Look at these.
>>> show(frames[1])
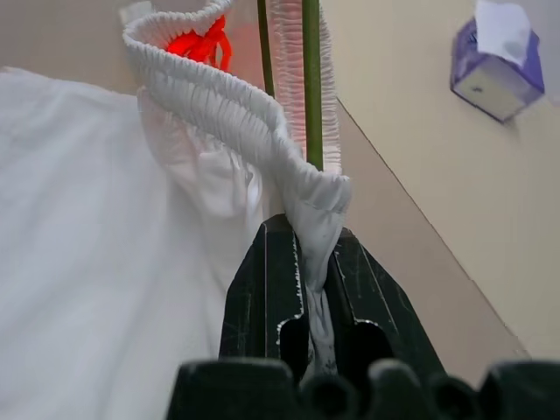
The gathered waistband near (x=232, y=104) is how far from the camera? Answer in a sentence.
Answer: The distance from the camera to the gathered waistband near (x=232, y=104) comes out to 3.8 in.
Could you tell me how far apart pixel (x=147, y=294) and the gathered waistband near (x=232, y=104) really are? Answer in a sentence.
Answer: From pixel (x=147, y=294) to the gathered waistband near (x=232, y=104) it is 6.1 in.
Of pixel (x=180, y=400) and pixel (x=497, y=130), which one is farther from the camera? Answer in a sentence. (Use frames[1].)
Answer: From the camera's viewpoint, the farther of pixel (x=497, y=130) and pixel (x=180, y=400) is pixel (x=497, y=130).
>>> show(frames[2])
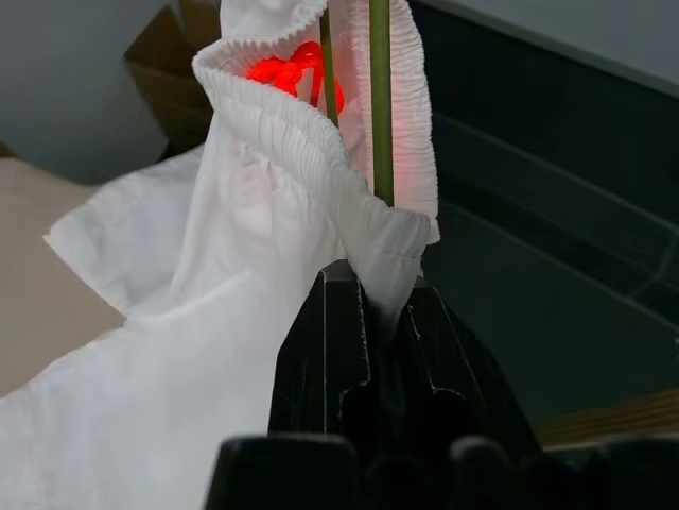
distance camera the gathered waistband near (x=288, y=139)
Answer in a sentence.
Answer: The distance from the camera to the gathered waistband near (x=288, y=139) is 4.3 in.
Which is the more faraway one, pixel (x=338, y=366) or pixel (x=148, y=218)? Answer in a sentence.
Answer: Comparing pixel (x=148, y=218) and pixel (x=338, y=366), the more distant object is pixel (x=148, y=218).
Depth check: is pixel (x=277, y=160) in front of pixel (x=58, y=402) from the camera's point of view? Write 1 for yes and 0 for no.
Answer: 1
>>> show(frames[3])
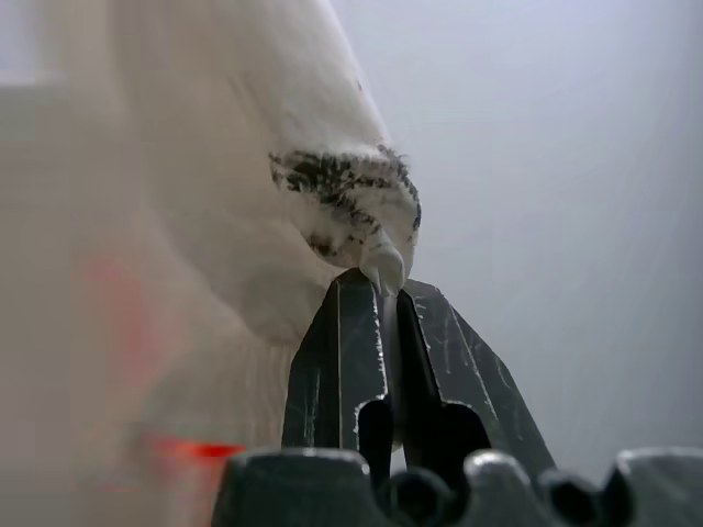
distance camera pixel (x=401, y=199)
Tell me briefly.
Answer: Pixel (x=401, y=199) appears at a camera distance of 3.0 in.
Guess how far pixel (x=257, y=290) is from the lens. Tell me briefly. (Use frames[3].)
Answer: Pixel (x=257, y=290) sits 4.2 in from the camera.
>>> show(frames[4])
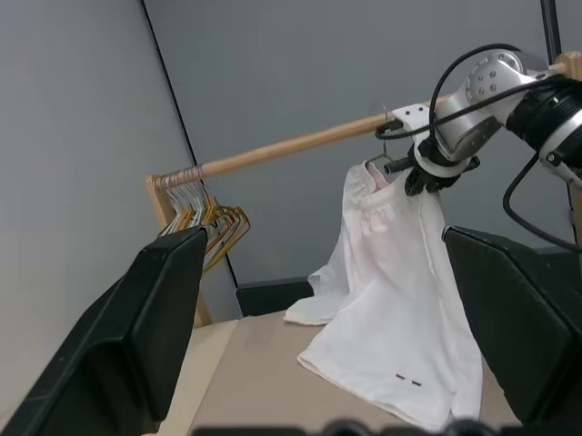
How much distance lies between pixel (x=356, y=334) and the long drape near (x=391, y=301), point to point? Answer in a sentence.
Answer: The long drape near (x=391, y=301) lies at a distance from pixel (x=356, y=334) of about 2.8 in.
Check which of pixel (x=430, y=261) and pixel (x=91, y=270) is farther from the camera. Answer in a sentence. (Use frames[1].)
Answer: Of pixel (x=430, y=261) and pixel (x=91, y=270), the more remote from the camera is pixel (x=430, y=261).
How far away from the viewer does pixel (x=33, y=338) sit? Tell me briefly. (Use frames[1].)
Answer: Pixel (x=33, y=338) sits 7.1 in from the camera.
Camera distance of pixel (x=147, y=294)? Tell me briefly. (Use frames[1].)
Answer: The distance from the camera to pixel (x=147, y=294) is 8.3 in.
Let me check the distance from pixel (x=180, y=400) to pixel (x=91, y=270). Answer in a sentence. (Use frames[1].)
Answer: The vector from pixel (x=180, y=400) to pixel (x=91, y=270) has a length of 7.3 in.
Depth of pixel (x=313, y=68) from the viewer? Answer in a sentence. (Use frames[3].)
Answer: Relative to the camera, pixel (x=313, y=68) sits at a depth of 3.1 in.
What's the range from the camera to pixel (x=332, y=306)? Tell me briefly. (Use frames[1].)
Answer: Judging by eye, pixel (x=332, y=306) is 2.6 in from the camera.
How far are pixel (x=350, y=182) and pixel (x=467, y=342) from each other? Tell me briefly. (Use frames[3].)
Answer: The 3D distance between pixel (x=350, y=182) and pixel (x=467, y=342) comes to 1.3 in.
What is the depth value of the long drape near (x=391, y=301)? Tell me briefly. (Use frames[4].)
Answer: The long drape near (x=391, y=301) sits 20.8 in from the camera.
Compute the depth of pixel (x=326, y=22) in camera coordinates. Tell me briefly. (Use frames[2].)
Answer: Judging by eye, pixel (x=326, y=22) is 5.1 in from the camera.
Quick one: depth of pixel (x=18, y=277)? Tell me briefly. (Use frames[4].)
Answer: The distance between the lens and pixel (x=18, y=277) is 25.9 in.
